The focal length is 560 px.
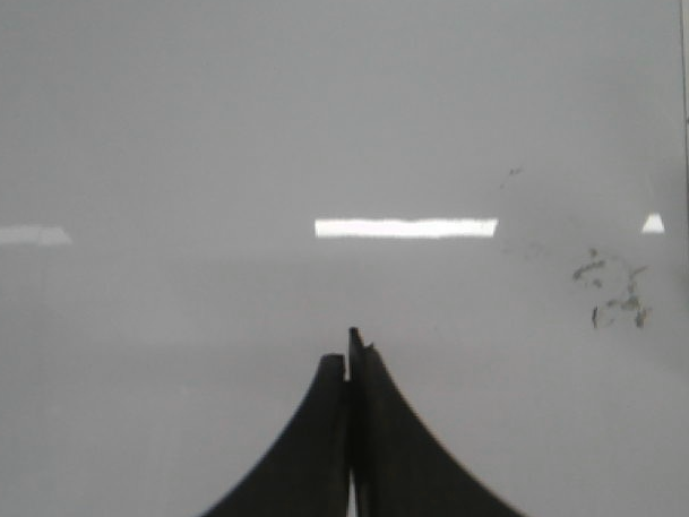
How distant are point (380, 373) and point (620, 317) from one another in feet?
1.142

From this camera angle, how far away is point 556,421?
398mm

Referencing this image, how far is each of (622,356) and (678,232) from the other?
95 millimetres

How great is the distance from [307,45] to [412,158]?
11.0 centimetres

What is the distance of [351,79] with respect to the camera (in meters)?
0.394

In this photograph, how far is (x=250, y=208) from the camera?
398 mm

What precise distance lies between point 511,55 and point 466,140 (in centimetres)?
6.7

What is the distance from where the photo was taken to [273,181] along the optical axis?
0.397m

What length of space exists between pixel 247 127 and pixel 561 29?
232 mm

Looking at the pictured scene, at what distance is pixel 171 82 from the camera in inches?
15.68

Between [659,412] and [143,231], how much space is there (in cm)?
38.5

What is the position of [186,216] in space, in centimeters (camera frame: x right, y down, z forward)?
(-11.4, -3.0, 40.0)

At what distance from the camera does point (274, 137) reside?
1.301 ft

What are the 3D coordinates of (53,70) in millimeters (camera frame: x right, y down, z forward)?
(-209, -135, 400)

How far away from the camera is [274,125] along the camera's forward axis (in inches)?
15.60

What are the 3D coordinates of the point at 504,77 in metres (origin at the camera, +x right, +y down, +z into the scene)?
(0.112, -0.128, 0.392)

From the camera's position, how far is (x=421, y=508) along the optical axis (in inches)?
2.53

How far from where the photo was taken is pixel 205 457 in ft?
1.335
